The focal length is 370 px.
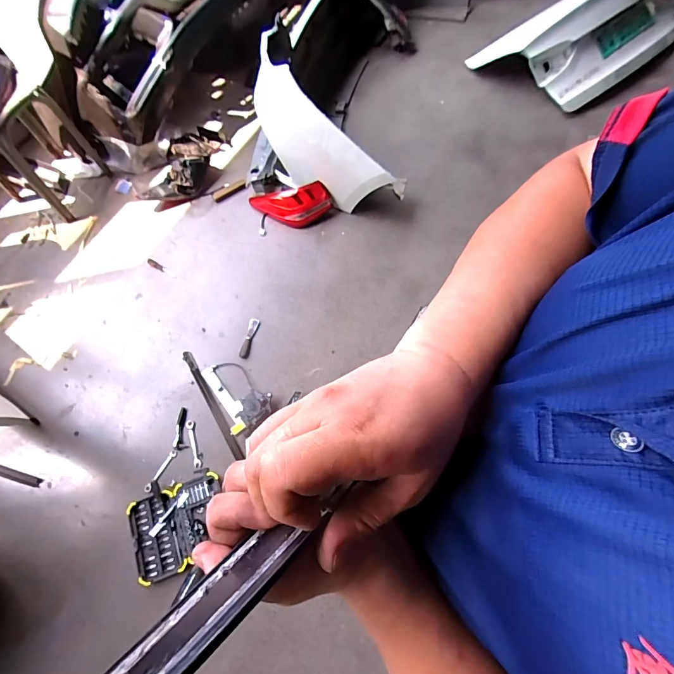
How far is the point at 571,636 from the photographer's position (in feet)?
0.517

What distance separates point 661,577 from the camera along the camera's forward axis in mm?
137

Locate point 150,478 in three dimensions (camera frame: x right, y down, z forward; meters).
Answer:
(-0.653, 0.497, 1.250)

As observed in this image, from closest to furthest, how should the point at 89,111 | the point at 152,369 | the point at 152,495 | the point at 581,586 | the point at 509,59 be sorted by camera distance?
1. the point at 581,586
2. the point at 152,495
3. the point at 152,369
4. the point at 89,111
5. the point at 509,59

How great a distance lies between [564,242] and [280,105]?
1349 millimetres

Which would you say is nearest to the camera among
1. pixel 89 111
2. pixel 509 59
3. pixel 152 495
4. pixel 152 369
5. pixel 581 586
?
pixel 581 586

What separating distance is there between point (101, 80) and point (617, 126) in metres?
1.869

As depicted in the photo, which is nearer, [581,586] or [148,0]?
[581,586]

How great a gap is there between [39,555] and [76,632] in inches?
10.90

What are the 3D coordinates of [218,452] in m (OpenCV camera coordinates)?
(-0.425, 0.413, 1.291)

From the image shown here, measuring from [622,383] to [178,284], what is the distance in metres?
1.590

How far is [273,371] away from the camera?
140.5cm

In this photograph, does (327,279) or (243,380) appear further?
(327,279)

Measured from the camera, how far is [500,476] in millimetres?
212

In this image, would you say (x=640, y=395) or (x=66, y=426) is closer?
(x=640, y=395)

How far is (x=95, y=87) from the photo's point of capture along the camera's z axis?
1441 mm

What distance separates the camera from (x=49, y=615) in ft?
3.606

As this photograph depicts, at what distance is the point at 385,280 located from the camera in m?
1.585

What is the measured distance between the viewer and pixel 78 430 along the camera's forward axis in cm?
131.2

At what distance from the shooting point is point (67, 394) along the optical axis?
1.347 metres

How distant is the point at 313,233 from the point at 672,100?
58.17 inches

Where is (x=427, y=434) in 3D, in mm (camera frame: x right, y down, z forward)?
(47, 52, 197)

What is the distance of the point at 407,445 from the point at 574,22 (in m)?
2.643
